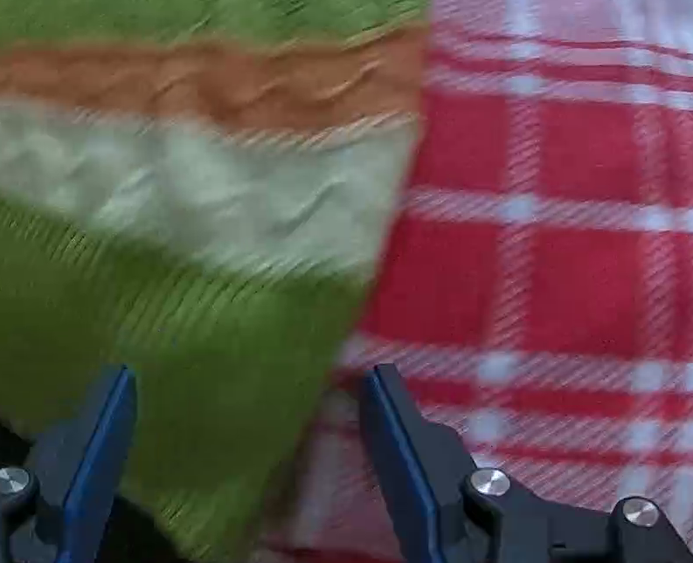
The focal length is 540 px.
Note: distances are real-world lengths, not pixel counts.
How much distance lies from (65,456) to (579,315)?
4.20 inches

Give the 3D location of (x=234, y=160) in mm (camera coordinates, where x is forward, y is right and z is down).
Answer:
(139, -30, -33)

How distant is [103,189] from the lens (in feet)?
0.477

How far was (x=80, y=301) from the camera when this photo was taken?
13.5cm

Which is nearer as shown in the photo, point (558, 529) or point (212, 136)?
point (558, 529)

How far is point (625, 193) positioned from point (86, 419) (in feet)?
0.428

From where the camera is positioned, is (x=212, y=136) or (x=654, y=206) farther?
(x=212, y=136)

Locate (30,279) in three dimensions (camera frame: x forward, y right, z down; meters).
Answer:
(0.141, -0.094, 0.001)

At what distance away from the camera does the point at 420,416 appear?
97 millimetres

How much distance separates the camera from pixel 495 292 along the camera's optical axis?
11.8cm

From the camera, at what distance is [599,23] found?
14.3 cm

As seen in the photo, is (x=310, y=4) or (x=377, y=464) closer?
(x=377, y=464)

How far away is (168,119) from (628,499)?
0.152m

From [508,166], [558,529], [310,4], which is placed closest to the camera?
[558,529]

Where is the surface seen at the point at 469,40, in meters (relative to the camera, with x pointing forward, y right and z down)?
(0.145, 0.039, -0.069)

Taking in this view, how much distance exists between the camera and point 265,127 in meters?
0.141

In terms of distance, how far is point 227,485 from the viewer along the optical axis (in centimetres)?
11.7

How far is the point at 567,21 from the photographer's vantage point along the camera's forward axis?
0.475 ft

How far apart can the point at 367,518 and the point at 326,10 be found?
14.2 centimetres

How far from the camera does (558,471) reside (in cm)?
10.5

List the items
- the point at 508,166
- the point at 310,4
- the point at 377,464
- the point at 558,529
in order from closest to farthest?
1. the point at 558,529
2. the point at 377,464
3. the point at 508,166
4. the point at 310,4

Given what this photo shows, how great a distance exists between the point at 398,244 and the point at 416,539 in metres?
0.068

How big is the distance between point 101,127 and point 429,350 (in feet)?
0.402
